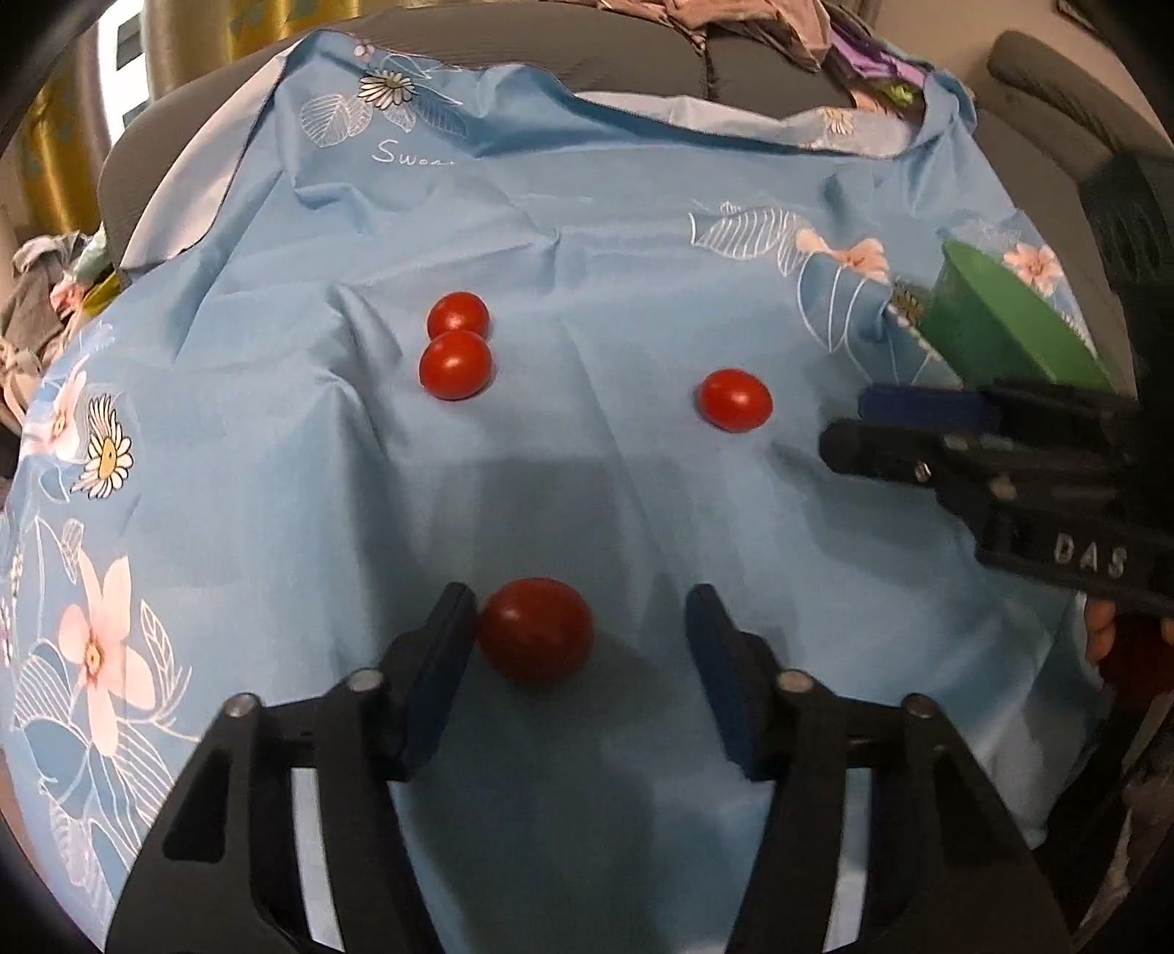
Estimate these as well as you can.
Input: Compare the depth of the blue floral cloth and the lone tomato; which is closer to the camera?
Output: The lone tomato
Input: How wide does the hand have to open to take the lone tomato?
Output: 1.2 inches
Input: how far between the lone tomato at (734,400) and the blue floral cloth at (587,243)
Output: 4.6 inches
